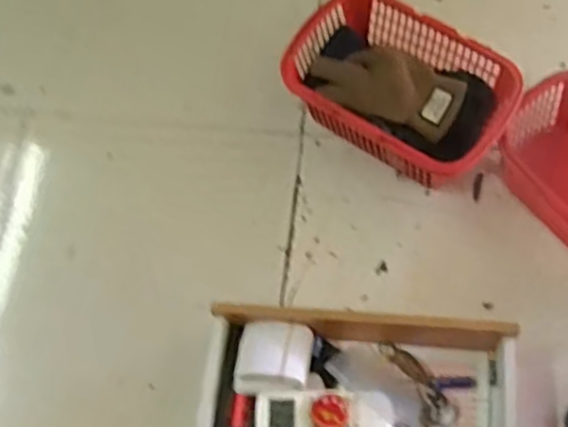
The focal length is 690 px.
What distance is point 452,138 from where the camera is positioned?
956mm

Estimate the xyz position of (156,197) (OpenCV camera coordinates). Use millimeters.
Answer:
(-182, -21, 1025)

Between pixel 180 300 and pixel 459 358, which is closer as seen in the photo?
pixel 459 358

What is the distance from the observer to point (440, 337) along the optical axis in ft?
2.690

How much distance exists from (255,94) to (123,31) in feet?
0.742

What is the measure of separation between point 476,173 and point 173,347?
48.1 cm

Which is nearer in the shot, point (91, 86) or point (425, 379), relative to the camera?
point (425, 379)

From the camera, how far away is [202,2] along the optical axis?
1151mm

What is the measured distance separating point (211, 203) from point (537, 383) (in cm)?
51.9

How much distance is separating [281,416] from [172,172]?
16.87 inches

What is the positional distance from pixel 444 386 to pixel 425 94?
37.5 centimetres

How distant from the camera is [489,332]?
783mm

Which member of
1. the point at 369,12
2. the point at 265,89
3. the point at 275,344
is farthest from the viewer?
the point at 265,89

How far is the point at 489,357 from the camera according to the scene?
813 millimetres

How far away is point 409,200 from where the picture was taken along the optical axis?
3.112 ft

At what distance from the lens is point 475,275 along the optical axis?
886 millimetres

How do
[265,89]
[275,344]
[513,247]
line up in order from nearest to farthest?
[275,344]
[513,247]
[265,89]

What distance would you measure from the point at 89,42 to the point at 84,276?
0.366 m

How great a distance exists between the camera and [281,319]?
83.4 cm

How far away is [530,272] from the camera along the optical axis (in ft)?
2.873

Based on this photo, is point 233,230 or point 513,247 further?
point 233,230

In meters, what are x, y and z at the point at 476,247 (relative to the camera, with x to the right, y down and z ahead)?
(0.258, 0.046, 0.905)

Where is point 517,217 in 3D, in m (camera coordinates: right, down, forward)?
(0.317, 0.006, 0.915)
